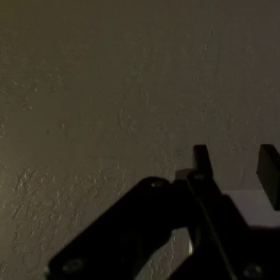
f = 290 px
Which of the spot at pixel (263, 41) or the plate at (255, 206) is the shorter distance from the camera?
the plate at (255, 206)
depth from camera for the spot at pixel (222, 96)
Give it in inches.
12 inches
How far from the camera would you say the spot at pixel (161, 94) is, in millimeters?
334 millimeters
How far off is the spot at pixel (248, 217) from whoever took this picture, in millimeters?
210 millimeters
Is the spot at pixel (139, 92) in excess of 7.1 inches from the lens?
yes
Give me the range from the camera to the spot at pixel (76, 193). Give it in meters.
0.27 meters
